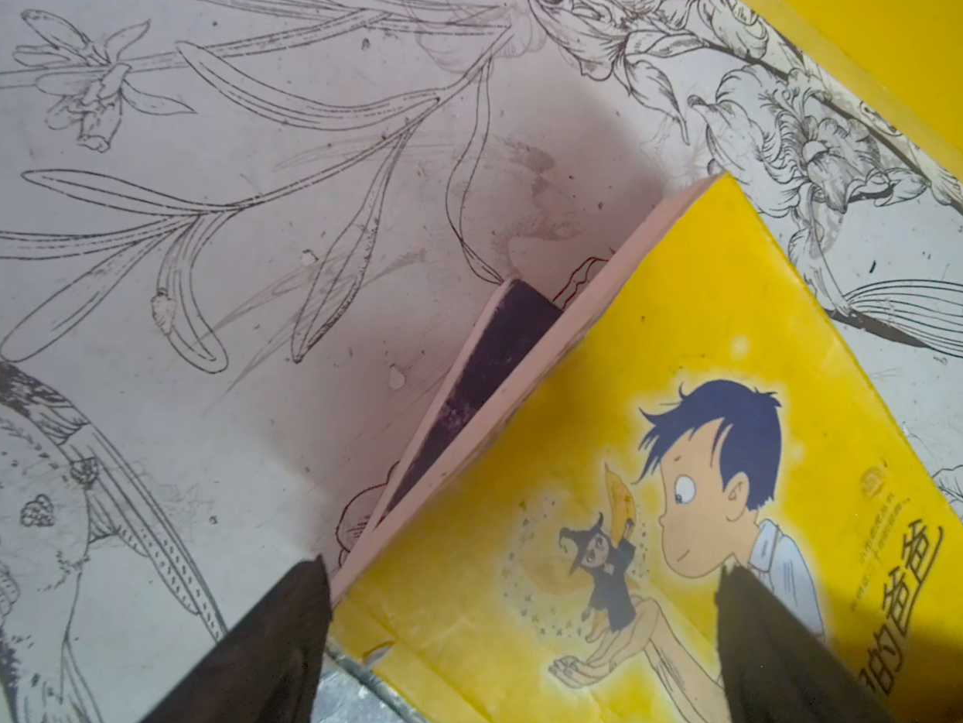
Determine if the yellow book at (685, 440) is positioned left of the end effector.
Answer: no
Teleop check — nudging the hand 3.2 in forward, would it still be short of the yellow book at (685, 440)?
Answer: no
